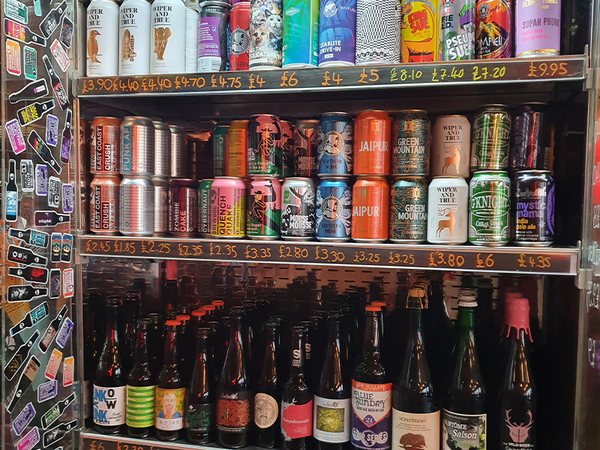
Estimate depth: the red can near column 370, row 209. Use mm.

About 1263 millimetres from the camera.

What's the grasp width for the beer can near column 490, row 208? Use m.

Approximately 0.069 metres.

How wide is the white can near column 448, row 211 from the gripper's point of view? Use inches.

My estimate is 2.6 inches.

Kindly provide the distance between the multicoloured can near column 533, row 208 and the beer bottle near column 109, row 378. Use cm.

~85.0 centimetres

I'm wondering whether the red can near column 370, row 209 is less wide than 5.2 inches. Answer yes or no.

Yes

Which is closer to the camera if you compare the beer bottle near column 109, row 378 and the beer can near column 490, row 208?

The beer can is nearer.

